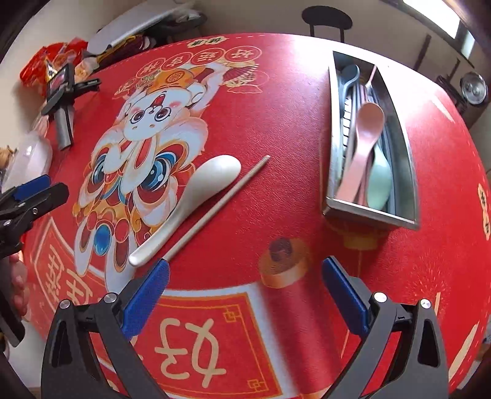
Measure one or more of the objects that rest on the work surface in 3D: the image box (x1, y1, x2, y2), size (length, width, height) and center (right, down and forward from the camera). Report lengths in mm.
- white spoon: [129, 155, 241, 267], [146, 30, 16], [-60, 11, 173] mm

